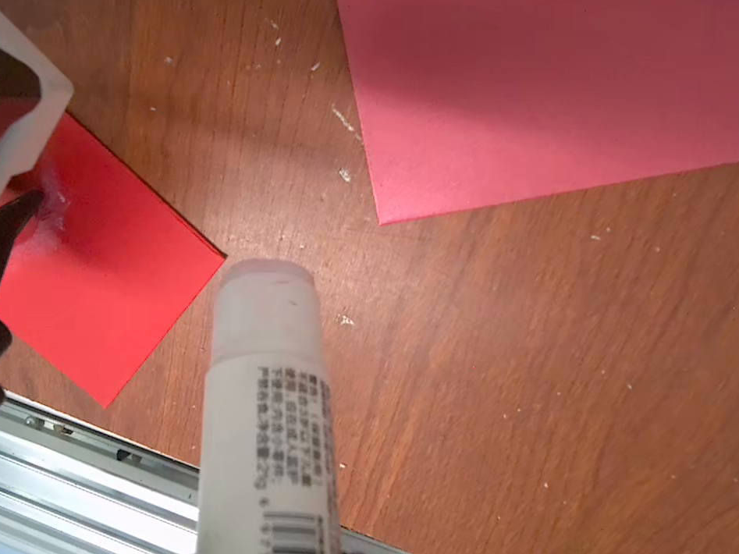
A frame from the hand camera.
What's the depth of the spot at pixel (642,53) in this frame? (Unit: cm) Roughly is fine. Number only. 17
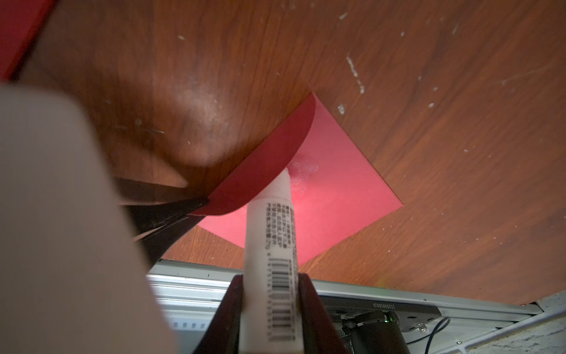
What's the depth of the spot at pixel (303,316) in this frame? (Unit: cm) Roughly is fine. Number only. 7
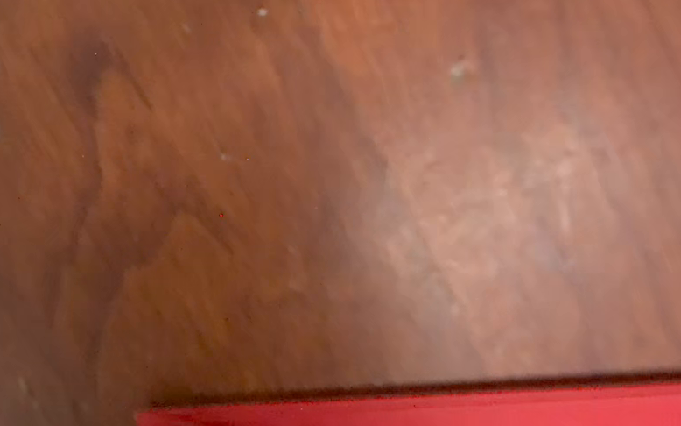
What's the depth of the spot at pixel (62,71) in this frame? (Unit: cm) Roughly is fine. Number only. 8
